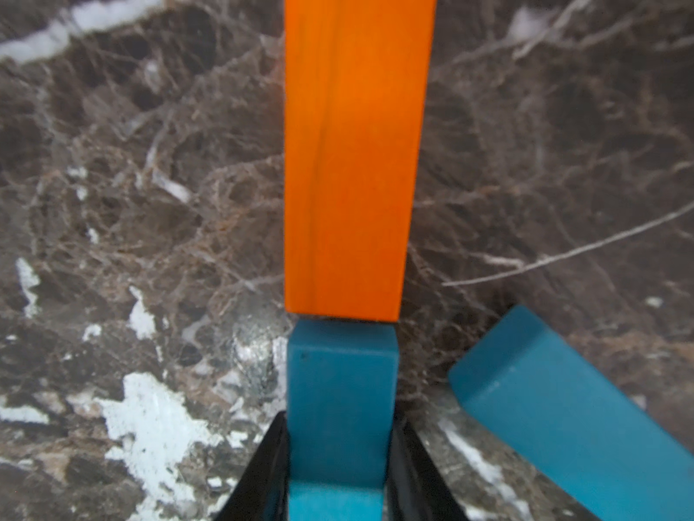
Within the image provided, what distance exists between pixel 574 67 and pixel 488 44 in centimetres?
2.0

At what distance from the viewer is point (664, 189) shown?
0.245 feet

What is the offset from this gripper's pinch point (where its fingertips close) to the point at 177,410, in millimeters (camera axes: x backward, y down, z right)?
(-5, -2, -57)

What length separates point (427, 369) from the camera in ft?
0.297

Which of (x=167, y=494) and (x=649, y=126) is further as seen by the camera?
(x=167, y=494)

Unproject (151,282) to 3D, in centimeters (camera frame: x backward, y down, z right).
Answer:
(-8.7, 0.6, -6.0)

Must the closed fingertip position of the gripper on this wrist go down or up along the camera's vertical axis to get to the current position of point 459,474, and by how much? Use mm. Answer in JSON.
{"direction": "down", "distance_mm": 18}

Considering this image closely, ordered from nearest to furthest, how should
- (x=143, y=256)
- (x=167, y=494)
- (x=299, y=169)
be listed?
1. (x=299, y=169)
2. (x=143, y=256)
3. (x=167, y=494)

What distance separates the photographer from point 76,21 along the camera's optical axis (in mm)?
69

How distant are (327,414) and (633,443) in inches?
3.17

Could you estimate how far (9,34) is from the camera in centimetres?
7.0

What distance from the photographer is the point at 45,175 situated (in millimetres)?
79

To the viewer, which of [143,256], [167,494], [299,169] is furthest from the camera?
[167,494]

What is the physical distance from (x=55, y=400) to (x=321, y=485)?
0.328ft

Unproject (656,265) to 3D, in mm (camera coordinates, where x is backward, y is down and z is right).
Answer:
(-80, 1, 82)

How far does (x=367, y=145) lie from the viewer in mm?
59

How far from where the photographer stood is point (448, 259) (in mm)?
81

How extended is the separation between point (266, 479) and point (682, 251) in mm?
117

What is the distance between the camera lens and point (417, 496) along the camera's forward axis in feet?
0.209

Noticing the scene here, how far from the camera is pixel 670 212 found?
76 mm

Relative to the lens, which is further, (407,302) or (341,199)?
(407,302)

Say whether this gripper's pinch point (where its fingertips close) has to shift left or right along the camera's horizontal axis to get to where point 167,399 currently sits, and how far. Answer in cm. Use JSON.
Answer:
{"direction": "left", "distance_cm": 6.0}

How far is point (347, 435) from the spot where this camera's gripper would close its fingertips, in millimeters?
18

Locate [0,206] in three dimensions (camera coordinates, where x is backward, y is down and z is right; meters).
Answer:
(-0.082, -0.015, -0.102)

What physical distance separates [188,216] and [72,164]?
0.034 metres
